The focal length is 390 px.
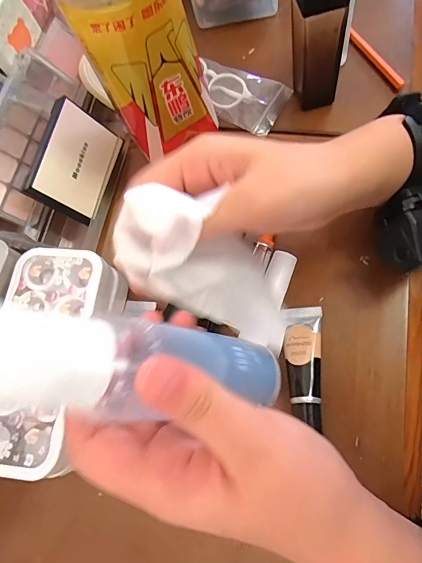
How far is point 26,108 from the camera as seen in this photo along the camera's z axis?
0.984 feet

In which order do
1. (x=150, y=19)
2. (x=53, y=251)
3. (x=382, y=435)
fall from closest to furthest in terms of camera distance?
(x=150, y=19), (x=382, y=435), (x=53, y=251)

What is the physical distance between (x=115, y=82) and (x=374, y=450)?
0.275 m

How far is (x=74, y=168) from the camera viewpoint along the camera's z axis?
29.7cm

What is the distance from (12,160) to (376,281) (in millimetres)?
278

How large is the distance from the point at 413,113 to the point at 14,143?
0.899 ft

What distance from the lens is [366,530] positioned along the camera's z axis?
159 millimetres

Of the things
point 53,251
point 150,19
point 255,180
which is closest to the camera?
point 255,180

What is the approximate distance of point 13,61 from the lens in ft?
0.981

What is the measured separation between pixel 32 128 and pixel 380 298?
287mm

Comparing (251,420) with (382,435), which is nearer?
(251,420)

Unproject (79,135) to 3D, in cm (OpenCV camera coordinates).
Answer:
(-10.0, -11.2, 30.0)

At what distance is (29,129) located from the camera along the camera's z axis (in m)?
0.301

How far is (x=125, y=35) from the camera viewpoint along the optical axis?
0.207m

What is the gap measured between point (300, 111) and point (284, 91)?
2.1 centimetres

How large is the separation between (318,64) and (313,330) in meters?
0.198

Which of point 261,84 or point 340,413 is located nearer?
point 340,413

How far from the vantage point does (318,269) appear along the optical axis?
276mm

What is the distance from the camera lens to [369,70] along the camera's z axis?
1.068 feet

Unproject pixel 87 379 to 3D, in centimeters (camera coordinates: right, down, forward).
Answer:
(-3.9, 3.1, 13.2)

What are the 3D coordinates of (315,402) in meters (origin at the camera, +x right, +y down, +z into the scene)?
(0.064, 0.072, 0.238)

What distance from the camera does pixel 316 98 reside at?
311 mm

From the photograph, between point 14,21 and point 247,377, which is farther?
point 14,21
